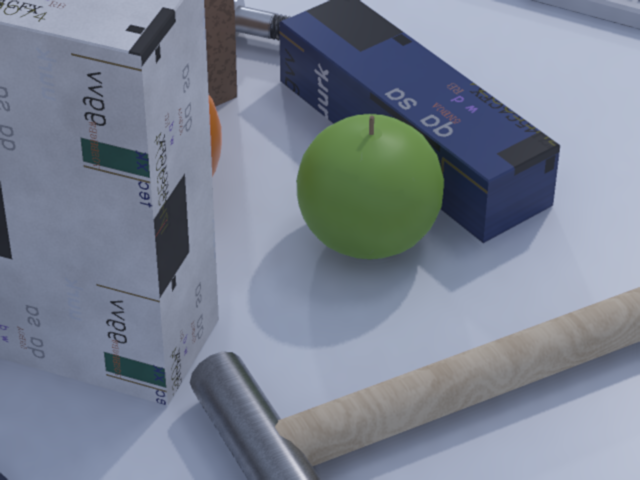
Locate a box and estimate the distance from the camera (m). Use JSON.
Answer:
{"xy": [428, 98], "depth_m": 0.936}

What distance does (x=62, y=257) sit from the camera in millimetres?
788

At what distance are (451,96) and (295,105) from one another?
0.104 metres

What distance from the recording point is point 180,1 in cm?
72.3

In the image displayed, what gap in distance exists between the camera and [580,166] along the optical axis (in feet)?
3.155

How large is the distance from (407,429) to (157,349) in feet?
0.389

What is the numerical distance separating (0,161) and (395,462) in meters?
0.221

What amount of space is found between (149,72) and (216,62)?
27.4cm

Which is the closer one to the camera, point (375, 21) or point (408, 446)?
point (408, 446)

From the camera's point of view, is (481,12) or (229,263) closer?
(229,263)

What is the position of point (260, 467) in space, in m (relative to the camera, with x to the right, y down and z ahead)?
(-0.026, 0.098, 0.772)

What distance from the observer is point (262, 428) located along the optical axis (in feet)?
2.572

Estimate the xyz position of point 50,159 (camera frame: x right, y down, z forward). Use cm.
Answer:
(-11.3, -3.4, 75.1)

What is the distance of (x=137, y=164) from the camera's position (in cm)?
73.4

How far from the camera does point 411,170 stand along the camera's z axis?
0.865 meters

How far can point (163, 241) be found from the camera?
77.0 cm

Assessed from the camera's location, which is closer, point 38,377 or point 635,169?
point 38,377

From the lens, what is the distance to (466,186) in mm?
904
